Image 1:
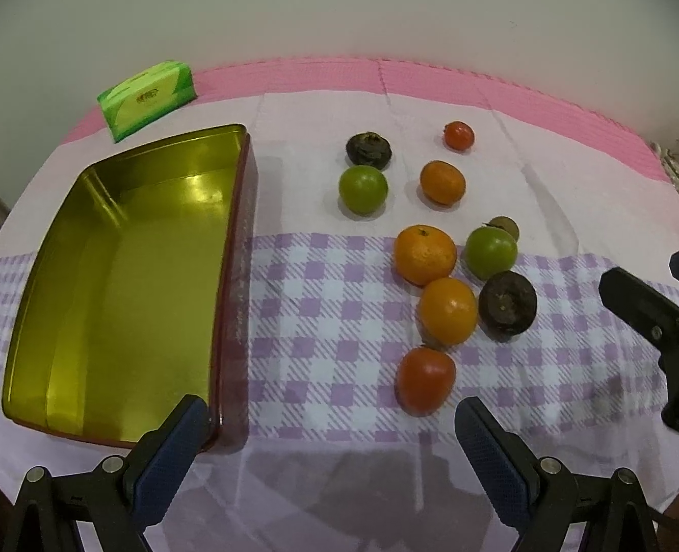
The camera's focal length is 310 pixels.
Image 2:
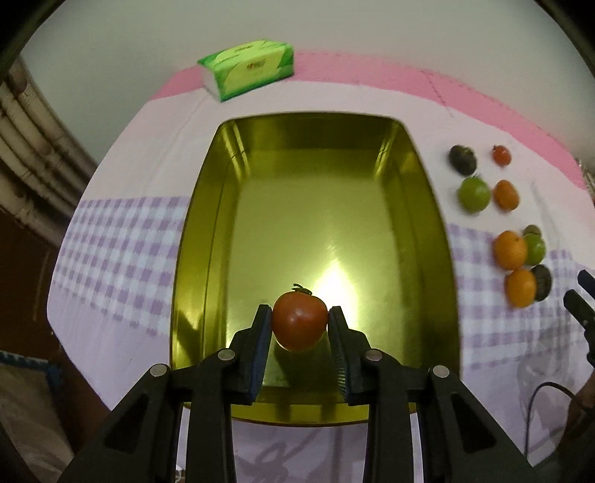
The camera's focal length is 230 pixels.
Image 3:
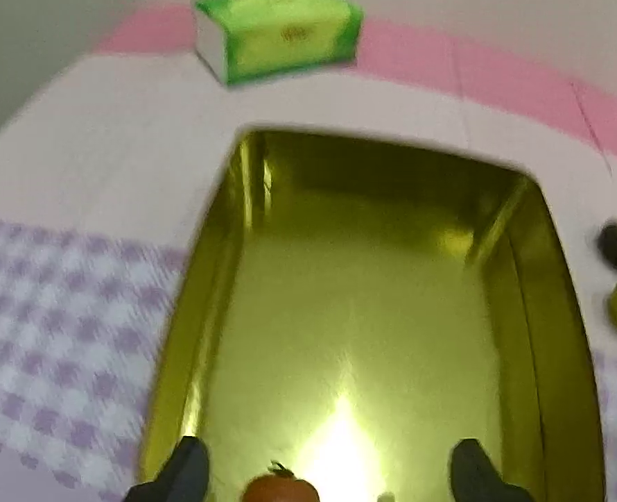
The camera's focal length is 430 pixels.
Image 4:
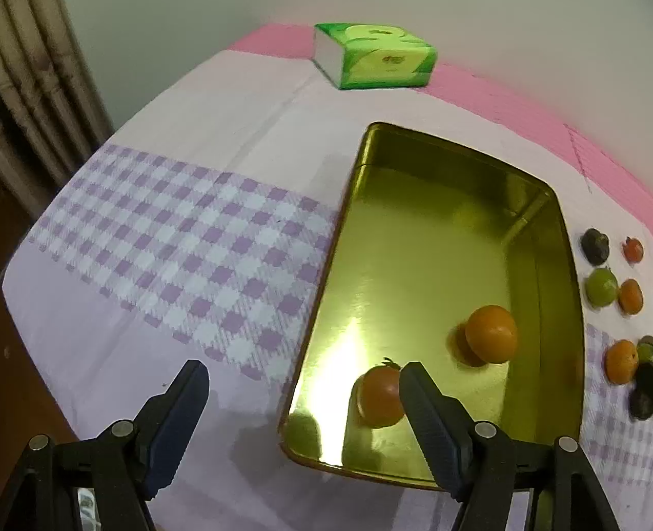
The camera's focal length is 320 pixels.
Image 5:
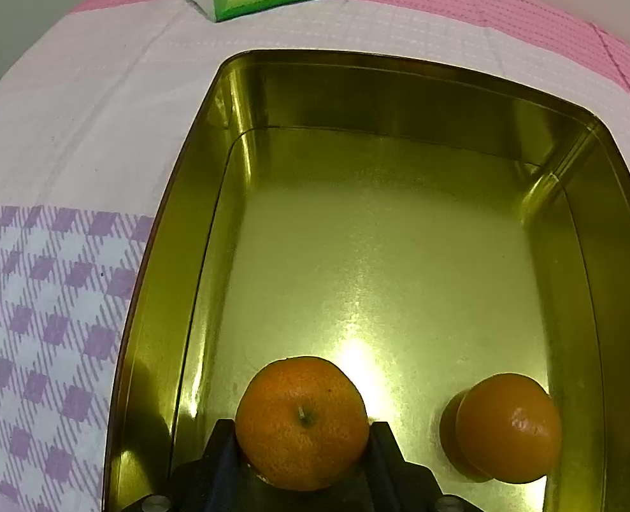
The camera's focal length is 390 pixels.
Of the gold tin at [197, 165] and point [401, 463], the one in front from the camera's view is point [401, 463].
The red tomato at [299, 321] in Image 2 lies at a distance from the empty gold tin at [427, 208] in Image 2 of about 12.7 centimeters.
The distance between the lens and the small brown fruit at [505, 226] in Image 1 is 20.5 centimeters.
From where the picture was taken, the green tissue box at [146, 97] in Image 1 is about 31.0 centimeters away.
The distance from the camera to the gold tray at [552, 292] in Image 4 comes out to 20.1 centimeters.
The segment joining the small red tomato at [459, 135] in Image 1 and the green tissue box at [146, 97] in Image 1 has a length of 38.7 centimeters.
